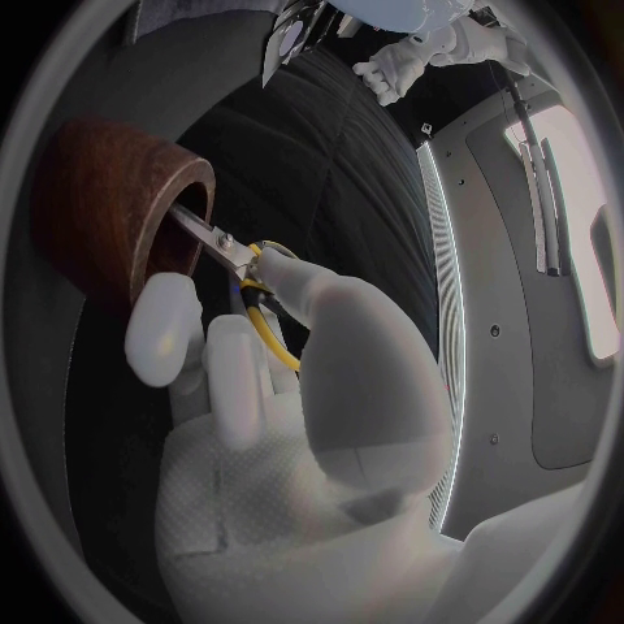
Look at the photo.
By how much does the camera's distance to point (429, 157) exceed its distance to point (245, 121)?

1.07 m

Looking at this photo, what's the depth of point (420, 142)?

1.72 m

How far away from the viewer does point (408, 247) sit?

1.12 m

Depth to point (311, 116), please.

0.73 m

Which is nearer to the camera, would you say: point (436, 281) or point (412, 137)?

Point (436, 281)

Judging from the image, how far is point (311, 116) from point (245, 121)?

0.41 m

